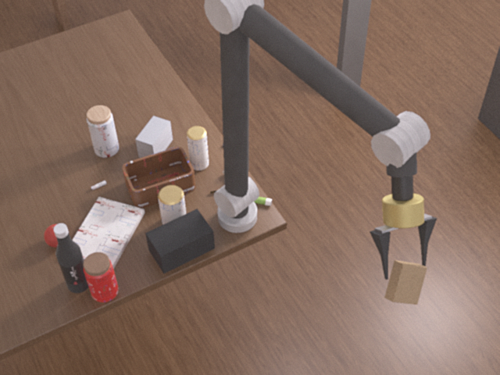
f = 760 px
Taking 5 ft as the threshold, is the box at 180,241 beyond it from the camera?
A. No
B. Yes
B
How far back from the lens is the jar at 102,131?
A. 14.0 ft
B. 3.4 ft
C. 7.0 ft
C
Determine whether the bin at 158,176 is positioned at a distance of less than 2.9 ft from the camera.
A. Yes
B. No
B
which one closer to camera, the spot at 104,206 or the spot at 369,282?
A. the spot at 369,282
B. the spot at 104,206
B
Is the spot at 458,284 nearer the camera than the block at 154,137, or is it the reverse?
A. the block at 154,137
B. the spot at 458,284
A
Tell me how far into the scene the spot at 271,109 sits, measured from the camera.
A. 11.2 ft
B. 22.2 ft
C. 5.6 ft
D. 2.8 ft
A
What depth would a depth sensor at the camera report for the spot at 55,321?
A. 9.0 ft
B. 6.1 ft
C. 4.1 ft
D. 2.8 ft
B
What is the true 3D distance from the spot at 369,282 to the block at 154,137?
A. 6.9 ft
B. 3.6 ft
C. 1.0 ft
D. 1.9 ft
B
